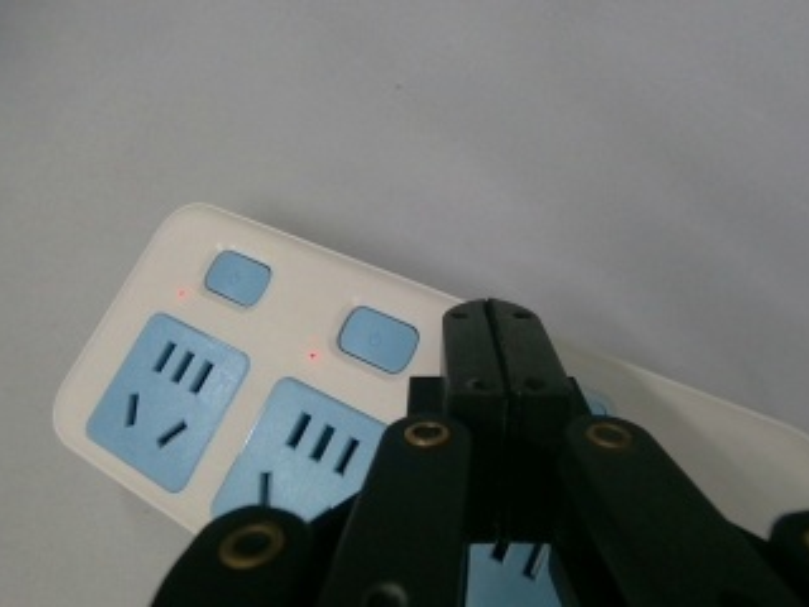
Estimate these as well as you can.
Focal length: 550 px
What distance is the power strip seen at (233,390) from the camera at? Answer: approximately 126 millimetres
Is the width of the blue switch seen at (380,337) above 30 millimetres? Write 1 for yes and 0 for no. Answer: 0
